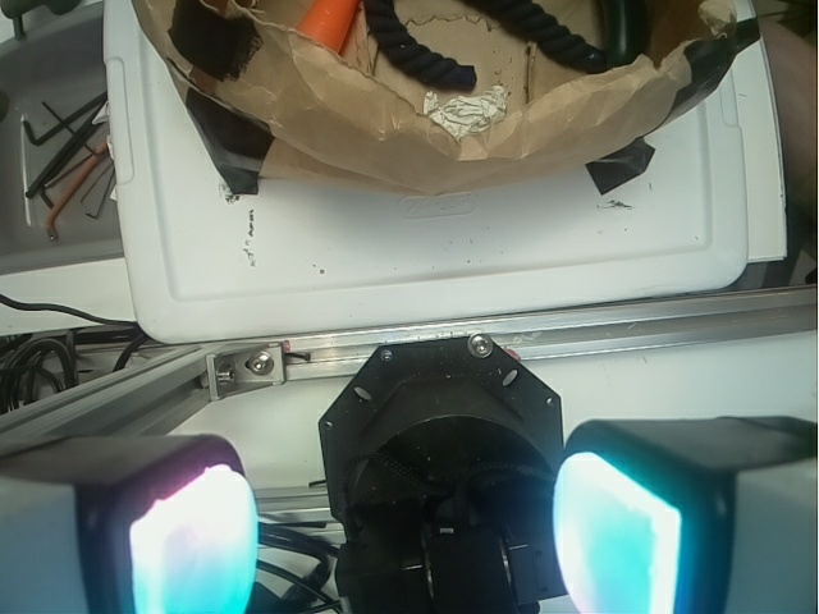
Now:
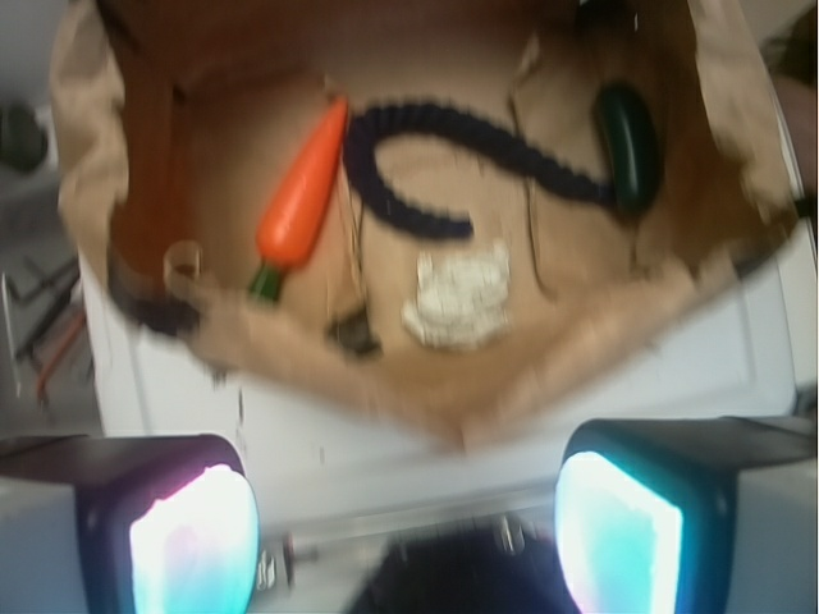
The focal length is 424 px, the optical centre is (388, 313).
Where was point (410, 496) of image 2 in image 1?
[398, 314]
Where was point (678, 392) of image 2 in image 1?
[642, 245]
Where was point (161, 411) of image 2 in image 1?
[177, 222]
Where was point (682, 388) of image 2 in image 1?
[646, 243]
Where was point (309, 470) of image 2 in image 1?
[309, 285]
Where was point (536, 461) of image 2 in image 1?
[512, 292]
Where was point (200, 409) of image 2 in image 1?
[213, 226]
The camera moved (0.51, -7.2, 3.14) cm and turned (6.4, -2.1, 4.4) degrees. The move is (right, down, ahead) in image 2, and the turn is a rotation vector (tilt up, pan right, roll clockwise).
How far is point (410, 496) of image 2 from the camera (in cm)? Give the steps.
Match in image 1: (398, 314)
Lens distortion: small
Corrected for the turn = (398, 314) rotated by (-6.4, 2.1, -4.4) degrees = (416, 360)
Shift in y = 360 - 496 = -136 px
Pixels from centre = 360 - 313 = 47 px
Depth = (focal length * move down - pixels from centre * move ahead) / shift = (424 * (-7.2) - 47 * 3.14) / (-136) = (-3052.8 - 147.58) / (-136) = -3200.38 / (-136) = 23.5 cm
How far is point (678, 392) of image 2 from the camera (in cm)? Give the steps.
Match in image 1: (642, 245)
Lens distortion: too large to triangulate
Depth by eye ~ 23.3 cm
